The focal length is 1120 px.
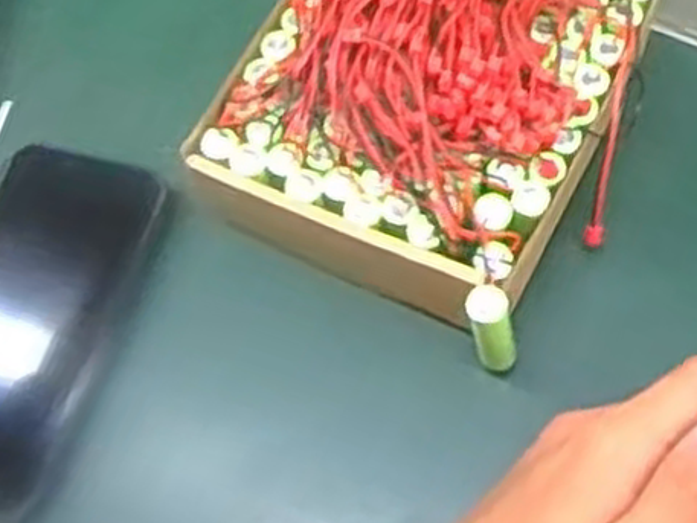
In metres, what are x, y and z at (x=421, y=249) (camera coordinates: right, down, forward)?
(0.027, -0.005, 0.408)

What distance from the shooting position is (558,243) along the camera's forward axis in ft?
1.483

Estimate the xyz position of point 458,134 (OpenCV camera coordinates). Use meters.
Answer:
(0.041, -0.047, 0.411)

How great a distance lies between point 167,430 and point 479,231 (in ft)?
0.496

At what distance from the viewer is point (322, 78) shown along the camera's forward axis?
0.422 m

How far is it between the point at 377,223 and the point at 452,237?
0.033m

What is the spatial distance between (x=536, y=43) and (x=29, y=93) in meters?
0.232

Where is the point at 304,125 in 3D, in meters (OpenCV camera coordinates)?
(-0.016, -0.052, 0.425)

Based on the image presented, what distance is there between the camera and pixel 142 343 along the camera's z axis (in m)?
0.466

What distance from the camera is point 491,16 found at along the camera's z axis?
42.3 cm

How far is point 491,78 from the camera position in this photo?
0.410m

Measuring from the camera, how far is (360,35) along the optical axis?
42.1cm

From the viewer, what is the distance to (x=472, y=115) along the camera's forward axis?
16.14 inches

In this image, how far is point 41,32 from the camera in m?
0.522

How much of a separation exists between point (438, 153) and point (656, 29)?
0.137 m

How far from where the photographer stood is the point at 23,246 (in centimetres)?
48.3

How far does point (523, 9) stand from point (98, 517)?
0.842 ft
